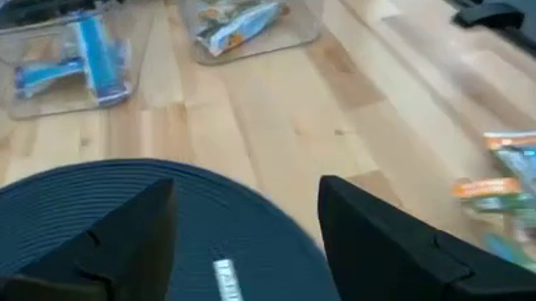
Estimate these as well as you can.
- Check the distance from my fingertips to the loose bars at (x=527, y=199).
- 9 inches
